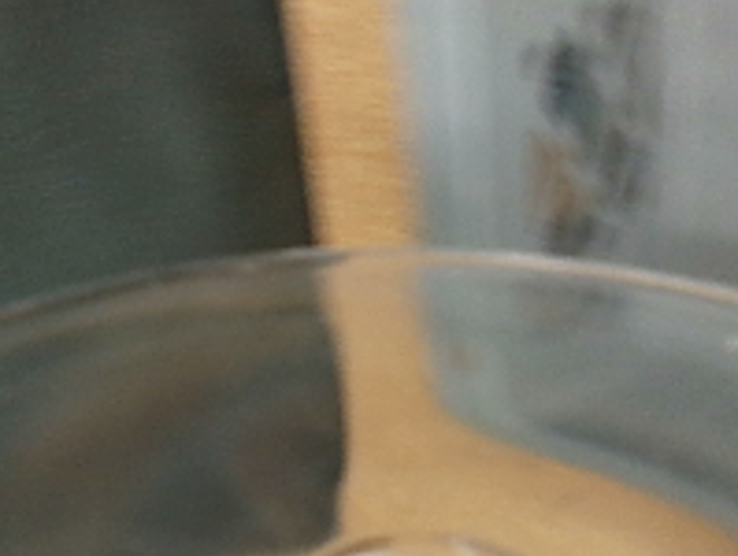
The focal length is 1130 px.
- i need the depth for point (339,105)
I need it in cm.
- Maybe 43.1 cm.
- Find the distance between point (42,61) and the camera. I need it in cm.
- Its depth is about 34.4 cm.
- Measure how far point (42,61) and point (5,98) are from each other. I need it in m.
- Just about 0.018 m.
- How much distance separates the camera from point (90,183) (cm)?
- About 36.3 cm.
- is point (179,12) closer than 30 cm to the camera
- no
